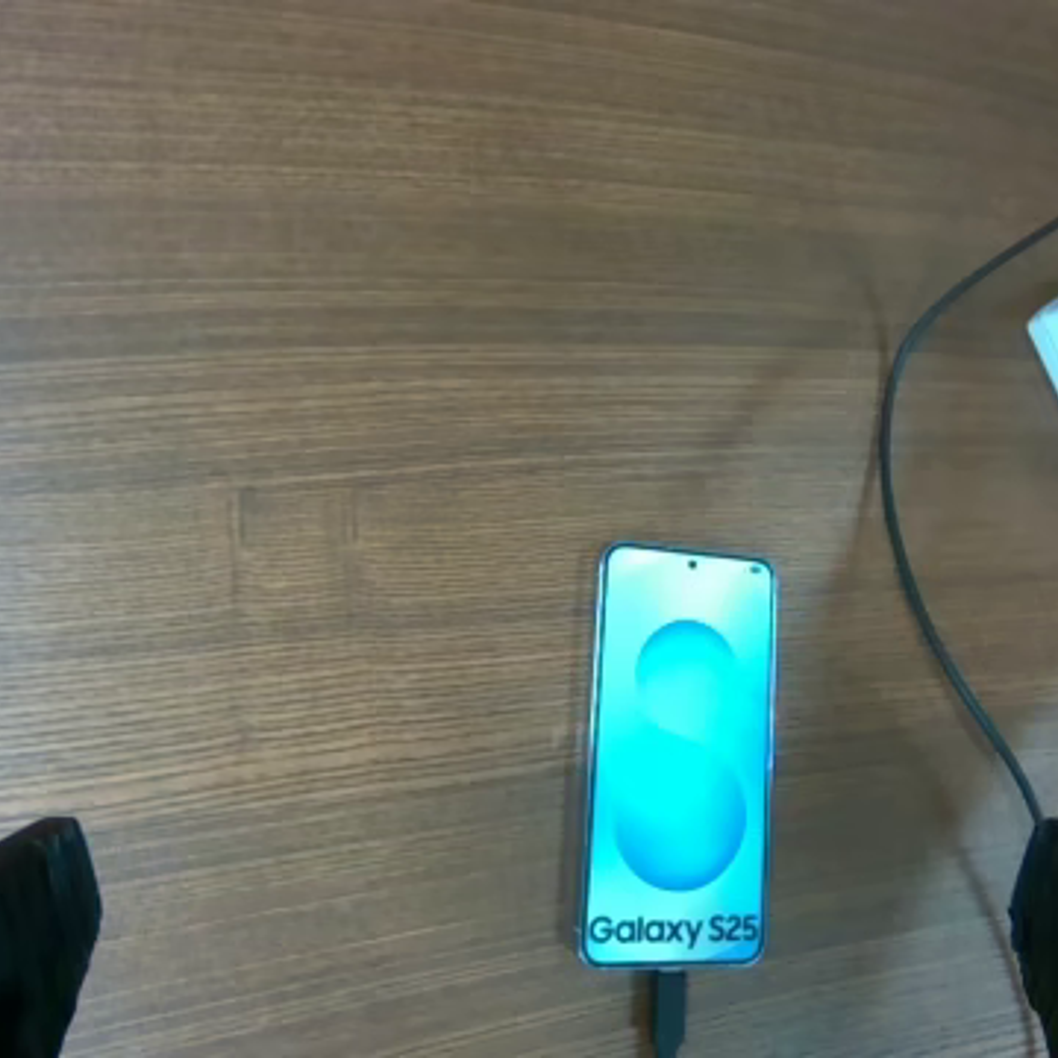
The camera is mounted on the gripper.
Tip to tip, the phone at (677, 812) measures about 14 centimetres.
The phone at (677, 812) appears at a camera distance of 34 centimetres.
